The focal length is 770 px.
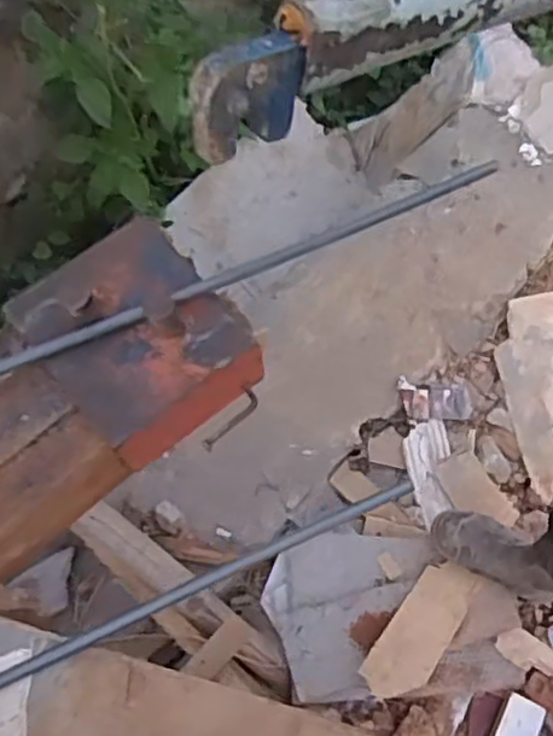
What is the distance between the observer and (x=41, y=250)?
182.2 cm

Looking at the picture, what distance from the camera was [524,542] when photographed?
124.0 cm

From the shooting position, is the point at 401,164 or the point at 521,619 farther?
the point at 401,164

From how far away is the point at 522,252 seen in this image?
1497 mm

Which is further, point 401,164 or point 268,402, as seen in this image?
point 401,164

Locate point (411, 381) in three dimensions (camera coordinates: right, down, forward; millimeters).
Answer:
(256, 29, 1419)

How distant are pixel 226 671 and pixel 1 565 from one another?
936 mm

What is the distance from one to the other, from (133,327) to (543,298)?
119.3 centimetres

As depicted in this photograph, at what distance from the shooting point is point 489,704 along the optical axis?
1226mm

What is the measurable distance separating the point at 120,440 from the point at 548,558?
0.93m

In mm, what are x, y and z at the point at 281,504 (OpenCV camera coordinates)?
(14, 249, 1365)

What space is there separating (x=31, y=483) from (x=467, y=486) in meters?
1.09

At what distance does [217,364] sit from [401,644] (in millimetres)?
975

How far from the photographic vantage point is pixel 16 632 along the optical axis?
359 mm

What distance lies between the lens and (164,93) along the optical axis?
148.8 cm

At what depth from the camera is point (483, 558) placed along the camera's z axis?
1.24 meters

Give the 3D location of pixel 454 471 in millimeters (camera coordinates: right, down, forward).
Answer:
(329, 192, 1368)

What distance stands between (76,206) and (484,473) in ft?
3.49

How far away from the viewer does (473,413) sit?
1.41m

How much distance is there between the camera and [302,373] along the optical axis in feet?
4.62
